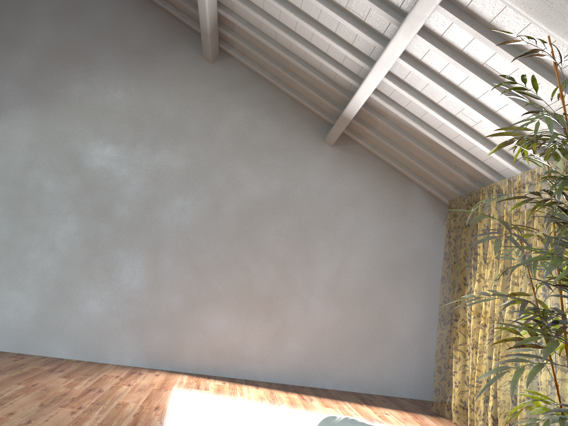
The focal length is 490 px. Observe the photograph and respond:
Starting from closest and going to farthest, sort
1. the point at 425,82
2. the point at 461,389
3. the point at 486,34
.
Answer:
the point at 486,34
the point at 425,82
the point at 461,389

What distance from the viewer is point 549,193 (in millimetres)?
2133

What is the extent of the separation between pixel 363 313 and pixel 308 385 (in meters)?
1.17

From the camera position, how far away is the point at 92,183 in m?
6.34

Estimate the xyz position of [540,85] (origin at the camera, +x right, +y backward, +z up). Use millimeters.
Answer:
(1980, -3797, 987)

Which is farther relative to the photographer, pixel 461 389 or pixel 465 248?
pixel 465 248

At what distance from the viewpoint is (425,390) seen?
6.45 meters

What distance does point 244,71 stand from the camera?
22.3ft

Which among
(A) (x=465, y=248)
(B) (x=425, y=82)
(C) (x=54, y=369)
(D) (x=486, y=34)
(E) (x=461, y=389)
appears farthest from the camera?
(A) (x=465, y=248)

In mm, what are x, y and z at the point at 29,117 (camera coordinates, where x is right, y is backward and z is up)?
(-3301, -6371, 1232)

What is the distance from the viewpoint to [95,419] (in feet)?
12.4

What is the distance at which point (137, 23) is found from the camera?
22.0 ft

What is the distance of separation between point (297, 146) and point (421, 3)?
345 cm

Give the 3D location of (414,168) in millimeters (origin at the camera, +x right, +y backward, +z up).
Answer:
(1708, -6459, 586)

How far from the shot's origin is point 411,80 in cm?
476

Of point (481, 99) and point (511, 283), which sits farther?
point (511, 283)

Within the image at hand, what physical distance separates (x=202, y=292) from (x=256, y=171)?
174cm

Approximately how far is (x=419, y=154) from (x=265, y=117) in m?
2.11

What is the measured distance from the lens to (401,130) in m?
5.71

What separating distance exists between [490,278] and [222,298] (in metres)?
18.7

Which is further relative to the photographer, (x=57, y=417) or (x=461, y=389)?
(x=461, y=389)

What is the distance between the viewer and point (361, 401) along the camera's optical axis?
19.1ft

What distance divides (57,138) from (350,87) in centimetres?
380
